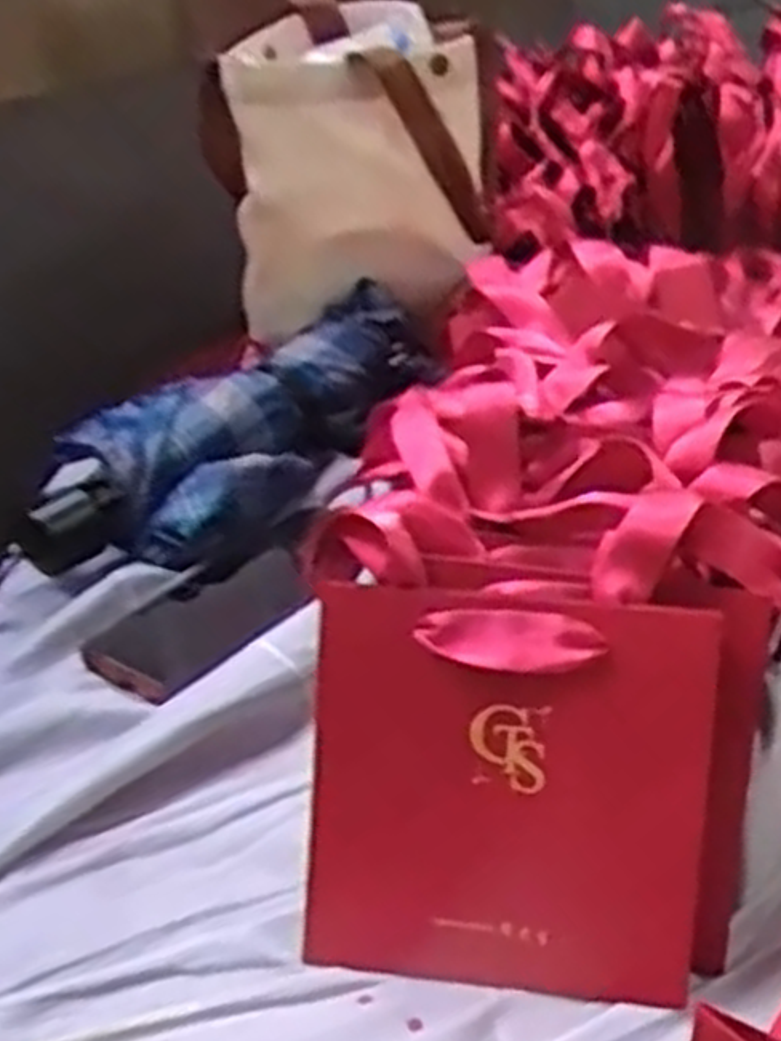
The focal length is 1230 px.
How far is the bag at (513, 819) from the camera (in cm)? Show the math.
Edge pixels: (586, 602), (586, 1001)
Physical size: about 14.0 cm
Size in pixels = 1001 - 602 = 399 px
Distance = focal length * physical size / size in pixels = 1230 * 14.0 / 399 = 43.2 cm
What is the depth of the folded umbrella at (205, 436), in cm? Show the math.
Edge pixels: (28, 561), (433, 363)
Physical size: about 25.6 cm
Size in pixels = sqrt((433 - 28)^2 + (561 - 363)^2) = 451 px
Distance = focal length * physical size / size in pixels = 1230 * 25.6 / 451 = 69.8 cm
